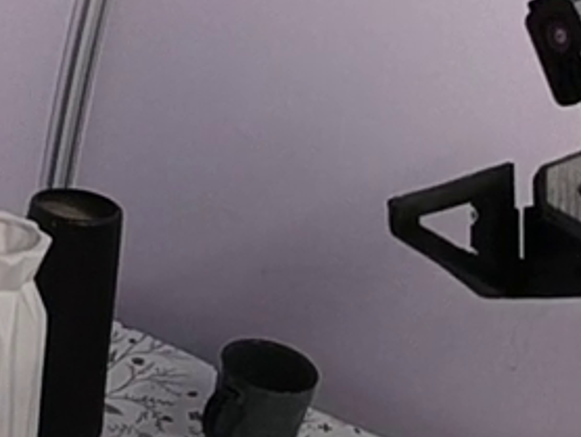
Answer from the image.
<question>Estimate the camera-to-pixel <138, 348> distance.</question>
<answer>I'd say 76.3 cm.</answer>
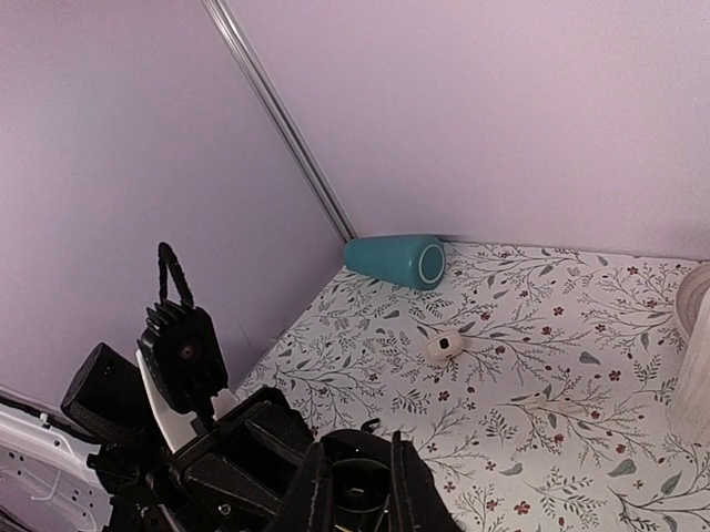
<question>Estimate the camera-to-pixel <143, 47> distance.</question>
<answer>I'd say 56.2 cm.</answer>
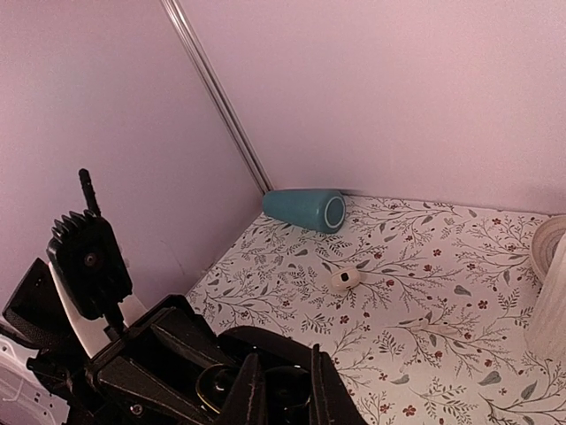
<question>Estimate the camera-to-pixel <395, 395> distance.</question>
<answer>I'd say 34.8 cm.</answer>
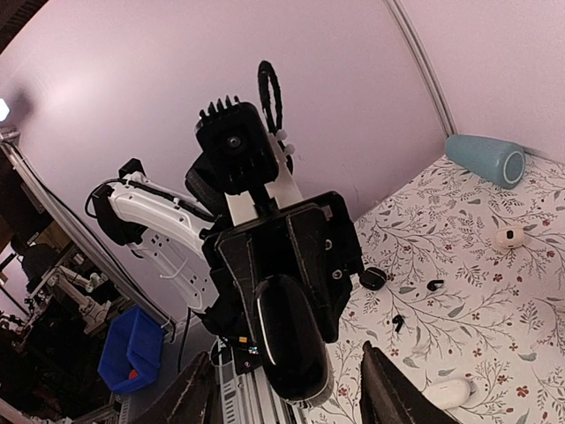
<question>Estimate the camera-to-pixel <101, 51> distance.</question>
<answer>I'd say 54.3 cm.</answer>
